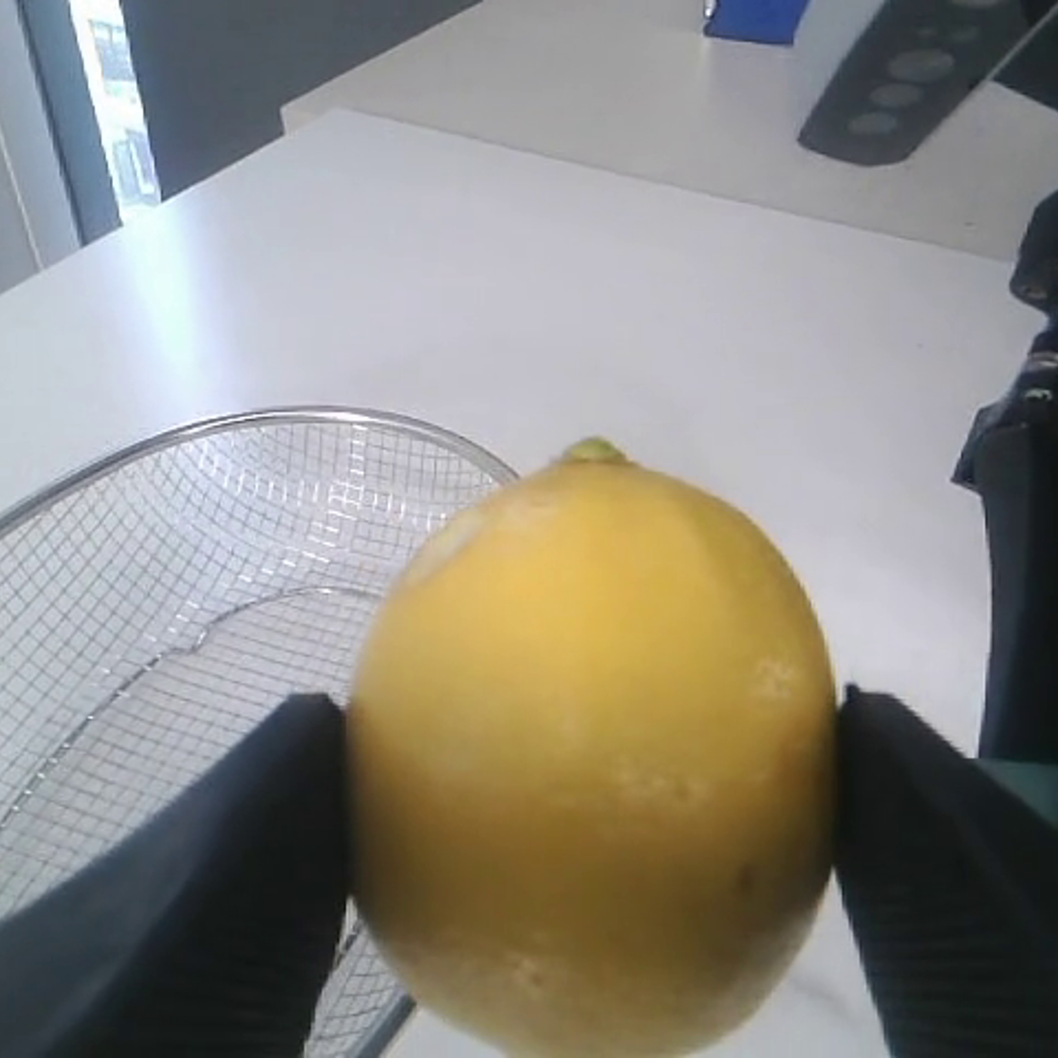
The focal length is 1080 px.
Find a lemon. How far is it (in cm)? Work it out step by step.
Pixel: (591, 706)
Opposite edges: (349, 749), (832, 749)
Size in pixels = 832 - 349 = 483 px
True size ≈ 4.9 cm
Depth = focal length × true size / size in pixels = 1080 × 4.9 / 483 = 11.0 cm
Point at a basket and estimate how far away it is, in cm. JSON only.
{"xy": [87, 651], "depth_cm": 39.0}
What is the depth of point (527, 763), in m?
0.099
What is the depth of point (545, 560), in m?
0.107
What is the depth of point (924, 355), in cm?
59.9
